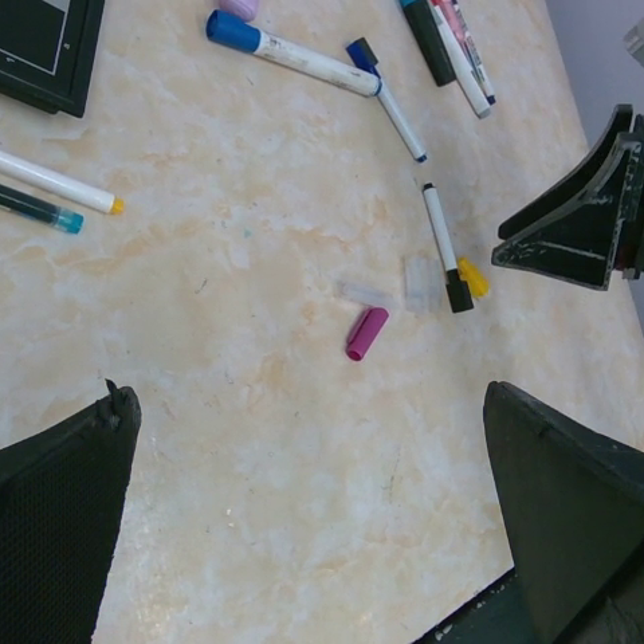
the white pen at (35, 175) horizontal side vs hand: left
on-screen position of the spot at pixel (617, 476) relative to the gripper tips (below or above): below
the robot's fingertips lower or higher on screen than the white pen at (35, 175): lower
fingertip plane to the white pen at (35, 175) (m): 0.135
